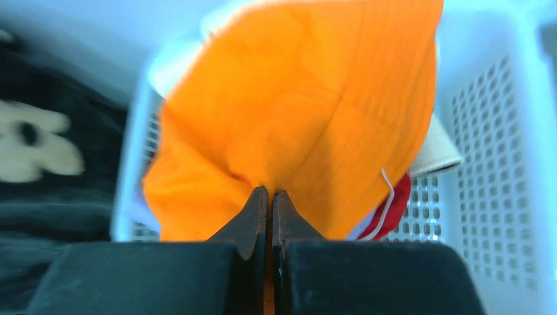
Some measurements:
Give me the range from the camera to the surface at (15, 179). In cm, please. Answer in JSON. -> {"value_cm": 24.5}
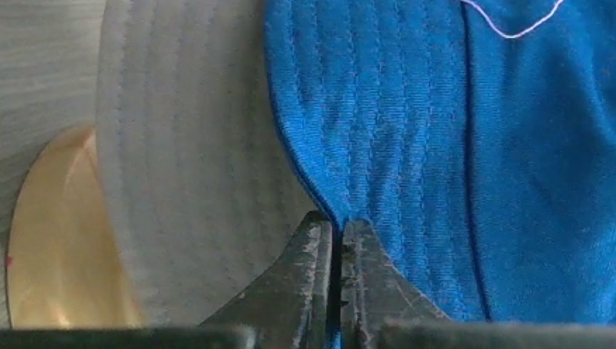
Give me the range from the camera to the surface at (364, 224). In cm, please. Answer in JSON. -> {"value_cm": 13.2}
